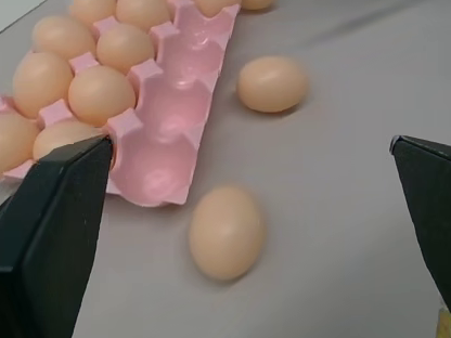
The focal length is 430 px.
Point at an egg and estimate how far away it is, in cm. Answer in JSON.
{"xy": [228, 221], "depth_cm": 20.5}
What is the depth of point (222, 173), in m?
0.263
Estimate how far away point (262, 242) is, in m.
0.215
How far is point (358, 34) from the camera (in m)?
0.361
